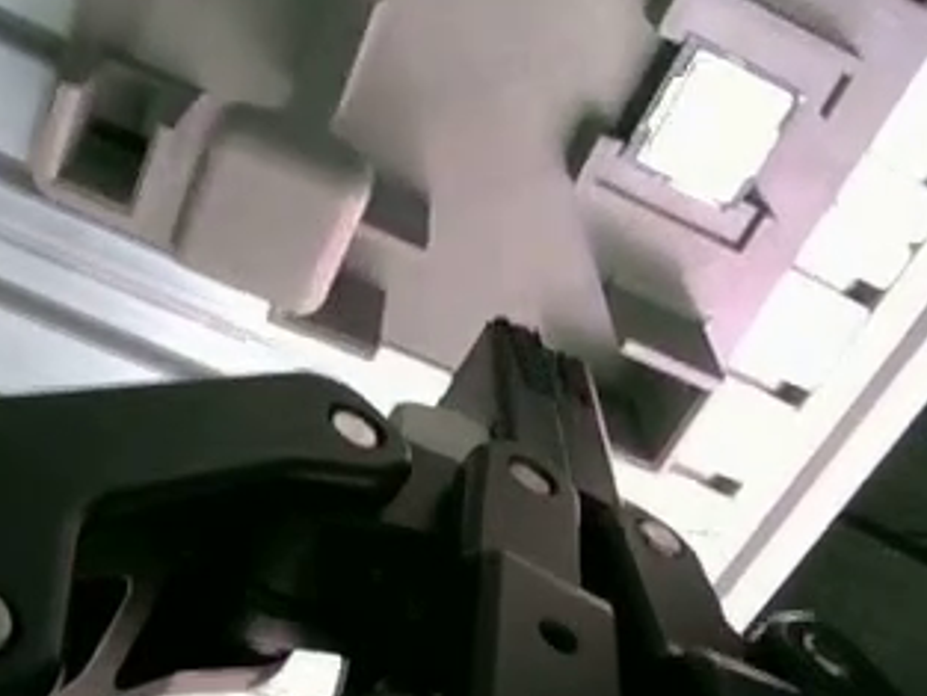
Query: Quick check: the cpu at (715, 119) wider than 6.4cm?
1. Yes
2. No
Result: 2.
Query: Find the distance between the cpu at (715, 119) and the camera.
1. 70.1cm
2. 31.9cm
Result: 2.
